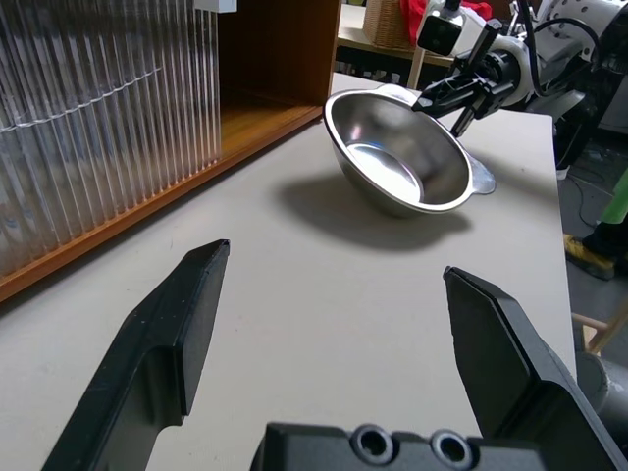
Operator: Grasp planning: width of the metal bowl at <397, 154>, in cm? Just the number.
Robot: 14.0
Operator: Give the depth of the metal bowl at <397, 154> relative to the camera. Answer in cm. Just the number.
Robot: 37.2
